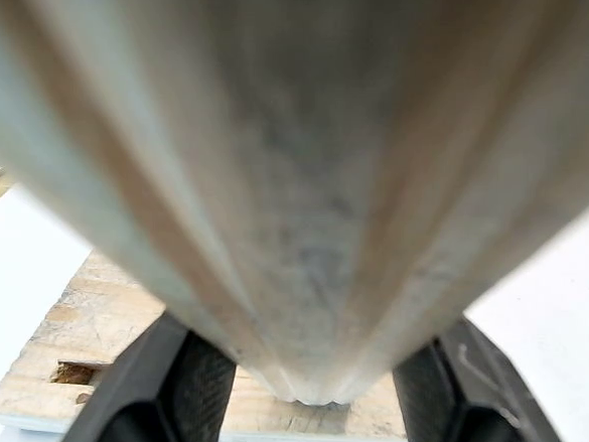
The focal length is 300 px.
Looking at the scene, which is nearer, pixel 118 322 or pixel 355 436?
pixel 355 436

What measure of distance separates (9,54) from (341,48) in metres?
0.040

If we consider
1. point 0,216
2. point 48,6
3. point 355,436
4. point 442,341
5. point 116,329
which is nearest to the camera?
point 48,6

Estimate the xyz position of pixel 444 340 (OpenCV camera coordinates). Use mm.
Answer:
(30, 24, 59)

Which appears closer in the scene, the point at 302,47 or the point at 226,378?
the point at 302,47

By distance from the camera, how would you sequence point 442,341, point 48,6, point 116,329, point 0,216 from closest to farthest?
point 48,6
point 442,341
point 116,329
point 0,216

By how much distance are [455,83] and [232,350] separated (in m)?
0.068

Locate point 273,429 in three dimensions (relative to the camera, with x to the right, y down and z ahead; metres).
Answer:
(-0.008, 0.077, 0.109)

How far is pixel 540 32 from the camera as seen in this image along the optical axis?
1.42 inches

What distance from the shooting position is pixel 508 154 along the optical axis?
42mm

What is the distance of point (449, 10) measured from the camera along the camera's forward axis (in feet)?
0.120

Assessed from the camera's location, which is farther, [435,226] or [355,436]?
[355,436]

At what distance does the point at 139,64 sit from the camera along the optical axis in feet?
0.138

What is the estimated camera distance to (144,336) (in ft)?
0.210

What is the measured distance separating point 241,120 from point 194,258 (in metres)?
0.026

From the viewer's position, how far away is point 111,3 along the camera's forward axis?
0.128 ft

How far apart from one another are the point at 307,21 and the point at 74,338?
18.8 cm

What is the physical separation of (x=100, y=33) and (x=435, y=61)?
1.66 inches

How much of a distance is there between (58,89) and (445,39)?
4.8cm

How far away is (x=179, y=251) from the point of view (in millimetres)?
54

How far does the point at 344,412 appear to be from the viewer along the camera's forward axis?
0.110 metres

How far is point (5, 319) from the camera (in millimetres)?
226

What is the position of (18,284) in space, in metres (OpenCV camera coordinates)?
(-0.225, 0.052, 0.252)
